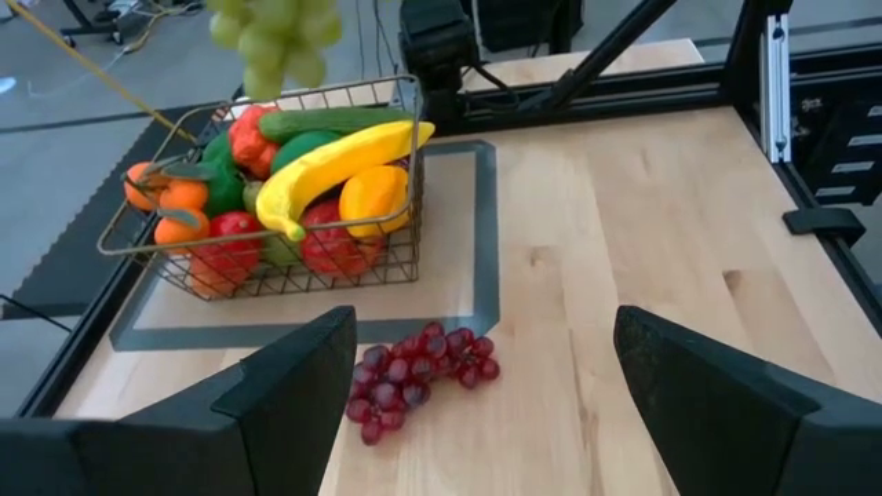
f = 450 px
Prompt: how much do we shift the wrist sideways to center the fingers on the banana located at column 338, row 170
Response: 10.5 centimetres left

